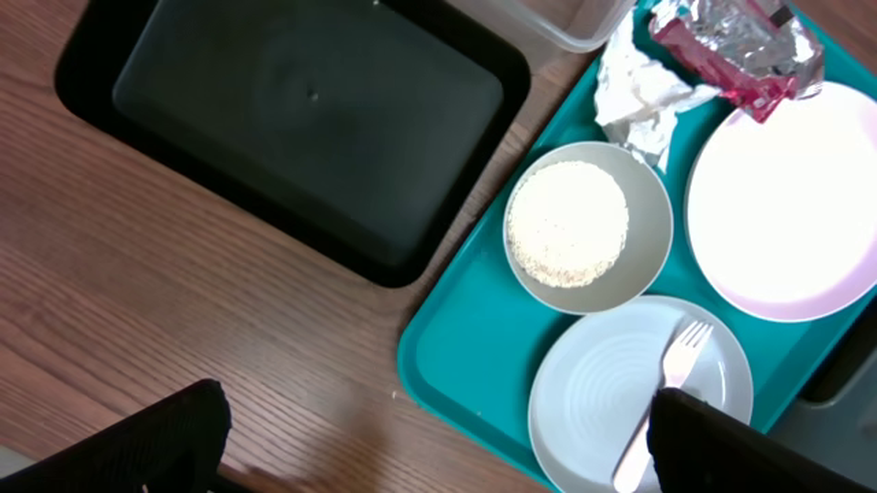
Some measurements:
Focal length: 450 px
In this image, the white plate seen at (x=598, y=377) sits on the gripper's right.
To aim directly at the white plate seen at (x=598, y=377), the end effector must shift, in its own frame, down.
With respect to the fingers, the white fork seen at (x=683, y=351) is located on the right.
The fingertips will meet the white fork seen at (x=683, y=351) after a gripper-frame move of 20.0cm right, 16.4cm down and 21.8cm forward.
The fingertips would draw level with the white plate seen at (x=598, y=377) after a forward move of 21.1cm.
